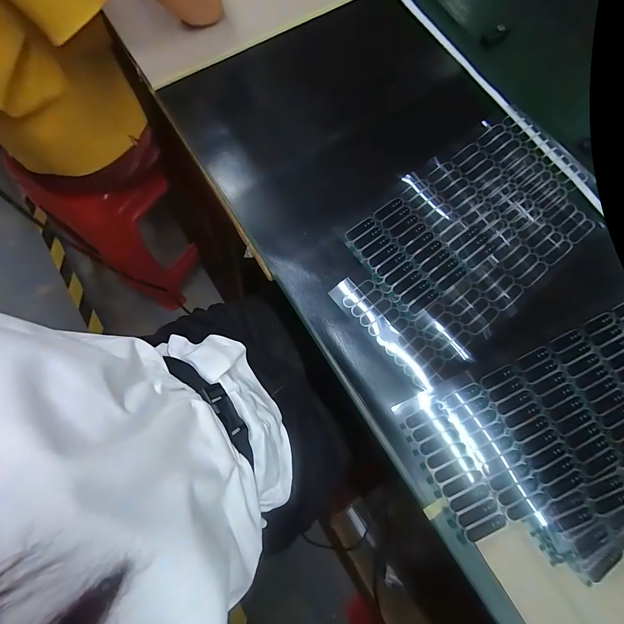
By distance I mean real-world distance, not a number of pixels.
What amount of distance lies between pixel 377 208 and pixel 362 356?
17.0 centimetres

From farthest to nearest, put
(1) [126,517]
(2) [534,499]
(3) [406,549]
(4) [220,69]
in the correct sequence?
1. (3) [406,549]
2. (4) [220,69]
3. (2) [534,499]
4. (1) [126,517]

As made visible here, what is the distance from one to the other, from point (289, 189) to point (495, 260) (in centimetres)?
24.4

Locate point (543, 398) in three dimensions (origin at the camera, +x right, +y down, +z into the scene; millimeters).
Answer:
(223, 84, 308)

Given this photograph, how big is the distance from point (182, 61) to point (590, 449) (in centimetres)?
63.0

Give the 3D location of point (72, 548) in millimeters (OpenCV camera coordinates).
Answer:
(-78, 77, 105)

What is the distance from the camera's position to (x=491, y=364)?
31.9 cm

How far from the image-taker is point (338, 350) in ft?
1.064

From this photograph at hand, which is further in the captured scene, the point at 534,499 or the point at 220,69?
the point at 220,69

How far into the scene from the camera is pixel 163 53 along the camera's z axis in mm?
412

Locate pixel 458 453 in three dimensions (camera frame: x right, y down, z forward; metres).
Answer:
(0.136, 0.132, 0.298)

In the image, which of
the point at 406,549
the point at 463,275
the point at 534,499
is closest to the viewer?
the point at 534,499

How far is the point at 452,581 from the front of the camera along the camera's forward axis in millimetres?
671

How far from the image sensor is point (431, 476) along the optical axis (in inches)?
11.70

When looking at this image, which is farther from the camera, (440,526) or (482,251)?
(482,251)

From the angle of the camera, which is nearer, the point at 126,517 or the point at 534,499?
the point at 126,517

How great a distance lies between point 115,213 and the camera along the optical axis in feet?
2.362

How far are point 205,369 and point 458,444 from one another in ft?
0.843

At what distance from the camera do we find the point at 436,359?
1.064 ft

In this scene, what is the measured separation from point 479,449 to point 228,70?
53.8cm

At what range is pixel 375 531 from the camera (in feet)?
2.587

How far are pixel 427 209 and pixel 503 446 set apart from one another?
0.256 meters

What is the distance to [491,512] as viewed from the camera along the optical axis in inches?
11.23
